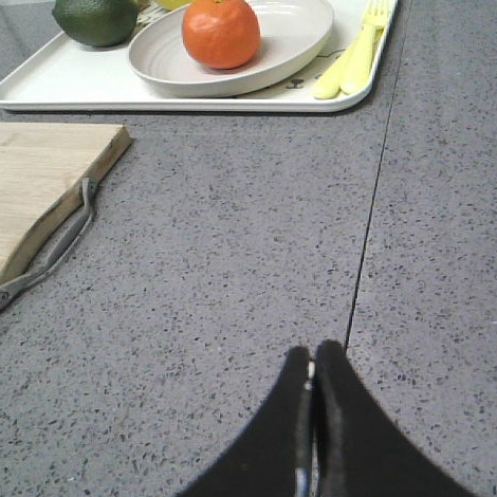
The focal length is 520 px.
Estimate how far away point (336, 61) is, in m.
0.473
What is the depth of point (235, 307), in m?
0.301
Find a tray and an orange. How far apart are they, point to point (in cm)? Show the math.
Tray: pixel (67, 76), depth ~ 54.6 cm
Orange: pixel (220, 29), depth ~ 46.2 cm
Difference across the image ~ 17.5 cm
Depth difference = 54.6 - 46.2 = 8.4 cm
Total distance = sqrt(difference across the image**2 + depth difference**2) = sqrt(17.5**2 + 8.4**2) = 19.4 cm
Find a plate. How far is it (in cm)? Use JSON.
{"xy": [295, 26], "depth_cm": 55.6}
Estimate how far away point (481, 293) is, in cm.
28.4
